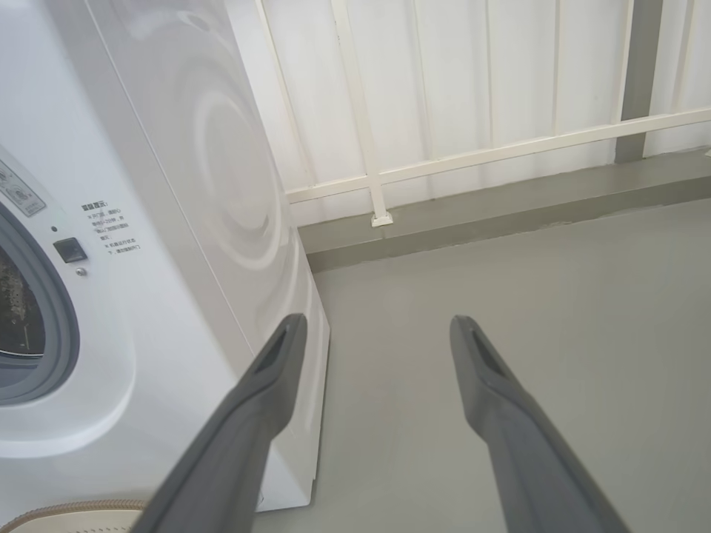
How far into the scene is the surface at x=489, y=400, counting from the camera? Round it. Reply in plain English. 3 inches or so.
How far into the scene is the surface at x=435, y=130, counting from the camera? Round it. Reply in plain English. 47 inches or so.
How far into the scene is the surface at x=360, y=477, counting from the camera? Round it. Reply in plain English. 22 inches or so.
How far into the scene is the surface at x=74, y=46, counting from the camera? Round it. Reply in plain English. 10 inches or so.
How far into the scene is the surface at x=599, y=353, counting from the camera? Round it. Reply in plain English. 26 inches or so.
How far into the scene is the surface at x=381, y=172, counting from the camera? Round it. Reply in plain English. 48 inches or so.
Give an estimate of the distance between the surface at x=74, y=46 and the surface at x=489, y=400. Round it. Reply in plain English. Looks like 14 inches.
